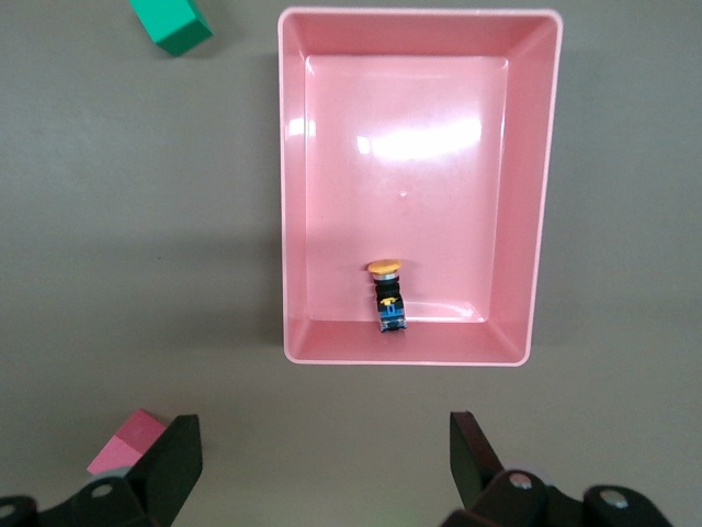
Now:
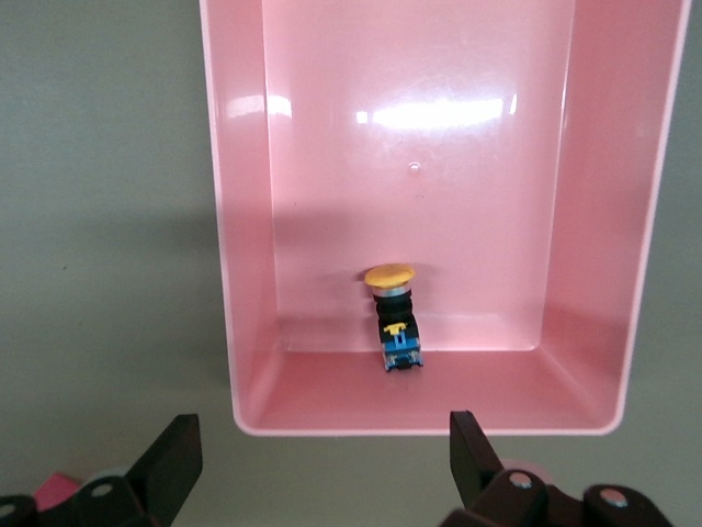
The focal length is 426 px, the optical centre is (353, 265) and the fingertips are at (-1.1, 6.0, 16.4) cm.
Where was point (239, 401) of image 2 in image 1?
[288, 343]
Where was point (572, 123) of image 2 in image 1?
[505, 166]
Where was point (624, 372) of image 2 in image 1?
[529, 324]
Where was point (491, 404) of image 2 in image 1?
[450, 350]
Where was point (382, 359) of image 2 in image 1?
[378, 325]
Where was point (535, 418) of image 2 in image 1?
[477, 357]
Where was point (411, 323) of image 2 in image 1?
[399, 299]
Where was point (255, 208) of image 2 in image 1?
[298, 220]
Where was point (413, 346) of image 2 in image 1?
[400, 314]
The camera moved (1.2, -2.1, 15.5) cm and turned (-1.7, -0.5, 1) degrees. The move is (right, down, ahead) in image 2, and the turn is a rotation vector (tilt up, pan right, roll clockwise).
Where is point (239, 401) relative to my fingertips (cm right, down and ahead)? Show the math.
Match in image 1: (288, 343)
Lens distortion: small
Without the rotation = (288, 343) rotated by (1.7, 0.5, -1) degrees = (293, 331)
Shift in y = 331 − 401 = -70 px
Pixels from centre = 331 − 265 = 66 px
Depth = (focal length × move down − pixels from centre × move ahead) ÷ shift = (426 × (-2.1) − 66 × 15.5) ÷ (-70) = (-894.6 − 1023) ÷ (-70) = -1917.6 ÷ (-70) = 27.4 cm
Right of the camera = (x − centre x) × depth ÷ focal length = (239 − 353) × 27.4 ÷ 426 = -7.3 cm
Down from the camera = (y − centre y) × depth ÷ focal length = (401 − 265) × 27.4 ÷ 426 = 8.7 cm
Offset = (right, down, depth) − fingertips = (-7.3, 8.7, 27.4) − (-1.1, 6.0, 16.4) = (-6.2, 2.7, 11.0) cm
Is that point where the fingertips would close? no
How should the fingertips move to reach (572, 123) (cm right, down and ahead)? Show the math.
Match in image 1: (505, 166)
Lens distortion: small
Without the rotation = (505, 166) rotated by (1.7, 0.5, -1) degrees = (508, 150)
Shift in x = 508 − 572 = -64 px
Pixels from centre = 508 − 353 = 155 px
Depth = (focal length × move right − pixels from centre × move ahead) ÷ shift = (426 × 1.2 − 155 × 15.5) ÷ (-64) = (511.2 − 2402.5) ÷ (-64) = -1891.3 ÷ (-64) = 29.6 cm
Right of the camera ≈ 15.4 cm
Down from the camera ≈ -9.9 cm
Offset = (right, down, depth) − fingertips = (15.4, -9.9, 29.6) − (-1.1, 6.0, 16.4) = (16.5, -15.9, 13.2) cm
Is that point where the fingertips would close? no
